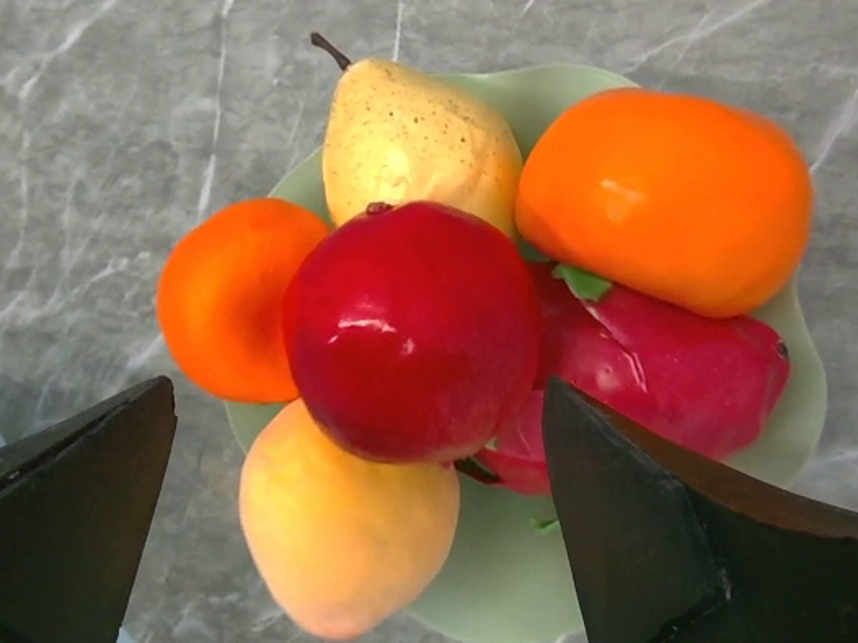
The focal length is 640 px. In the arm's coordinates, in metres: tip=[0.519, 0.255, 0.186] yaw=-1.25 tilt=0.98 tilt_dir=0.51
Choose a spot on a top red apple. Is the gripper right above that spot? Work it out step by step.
Top red apple: at (411, 327)
Where the gripper would land: (376, 393)
Error right in the image: about 0.010 m
Error up in the image: about 0.017 m
Image right, in the arm's axes = (cos(yaw), sin(yaw)) = (cos(-1.25), sin(-1.25)) = (0.315, -0.949)
Image up, in the arm's axes = (-sin(yaw), cos(yaw)) = (0.949, 0.315)
Move = error right * image right + error up * image up = 0.010 * (0.315, -0.949) + 0.017 * (0.949, 0.315) = (0.019, -0.004) m
Goal = tip + move = (0.519, 0.255) + (0.019, -0.004) = (0.538, 0.251) m
Length of the move = sqrt(0.019^2 + (-0.004)^2) = 0.019 m
Lined up (within 0.02 m)? 0.019 < 0.02, so yes
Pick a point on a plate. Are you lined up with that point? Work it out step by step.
Plate: at (495, 589)
Where the gripper would land: (376, 393)
Error right in the image: about 0.017 m
Error up in the image: about -0.083 m
Image right, in the arm's axes = (cos(yaw), sin(yaw)) = (cos(-1.25), sin(-1.25)) = (0.315, -0.949)
Image up, in the arm's axes = (-sin(yaw), cos(yaw)) = (0.949, 0.315)
Move = error right * image right + error up * image up = 0.017 * (0.315, -0.949) + (-0.083) * (0.949, 0.315) = (-0.073, -0.042) m
Goal = tip + move = (0.519, 0.255) + (-0.073, -0.042) = (0.446, 0.213) m
Length of the move = sqrt((-0.073)^2 + (-0.042)^2) = 0.084 m
Lined up (within 0.02 m)? 0.084 >= 0.02, so no
